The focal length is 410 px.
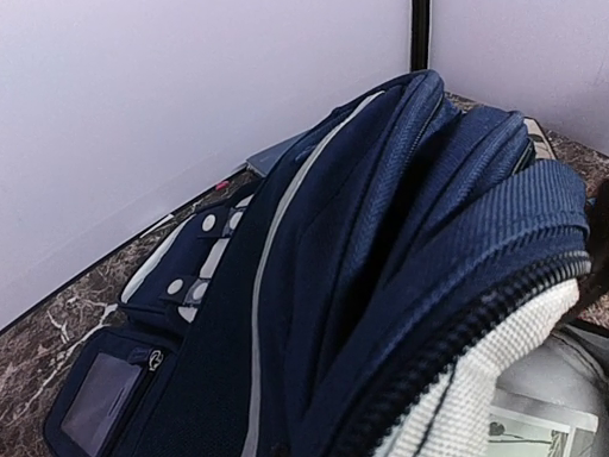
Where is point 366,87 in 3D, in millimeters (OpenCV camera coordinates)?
(129, -292, 806)

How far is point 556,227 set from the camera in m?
0.071

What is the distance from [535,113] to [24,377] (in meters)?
0.982

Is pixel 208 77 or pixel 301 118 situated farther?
pixel 301 118

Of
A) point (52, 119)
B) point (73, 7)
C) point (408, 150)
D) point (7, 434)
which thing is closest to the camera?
point (408, 150)

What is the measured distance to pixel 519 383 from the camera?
23.8 centimetres

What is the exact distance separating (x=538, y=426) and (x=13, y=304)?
59.8 cm

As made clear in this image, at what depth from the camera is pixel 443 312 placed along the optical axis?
0.221 ft

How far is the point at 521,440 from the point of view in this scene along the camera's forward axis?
0.207 meters

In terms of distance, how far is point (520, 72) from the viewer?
2.349 feet

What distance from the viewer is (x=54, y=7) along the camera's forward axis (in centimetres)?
35.3

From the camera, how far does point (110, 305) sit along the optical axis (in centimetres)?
45.5

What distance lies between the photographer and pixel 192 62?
513mm

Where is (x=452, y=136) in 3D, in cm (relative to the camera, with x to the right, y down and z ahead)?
(3.9, -2.4, 10.1)

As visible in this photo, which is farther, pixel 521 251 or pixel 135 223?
pixel 135 223

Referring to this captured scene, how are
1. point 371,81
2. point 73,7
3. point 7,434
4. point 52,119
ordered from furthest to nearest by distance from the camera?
1. point 371,81
2. point 52,119
3. point 73,7
4. point 7,434

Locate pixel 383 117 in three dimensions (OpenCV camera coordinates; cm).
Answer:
(2.4, -3.4, 11.9)

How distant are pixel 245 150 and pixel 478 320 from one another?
61.7 centimetres

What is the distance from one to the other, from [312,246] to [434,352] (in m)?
0.052

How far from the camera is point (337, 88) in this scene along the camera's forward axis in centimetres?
74.1

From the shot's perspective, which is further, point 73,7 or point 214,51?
point 214,51

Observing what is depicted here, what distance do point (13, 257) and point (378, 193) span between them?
51.9cm

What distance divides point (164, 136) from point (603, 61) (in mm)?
761
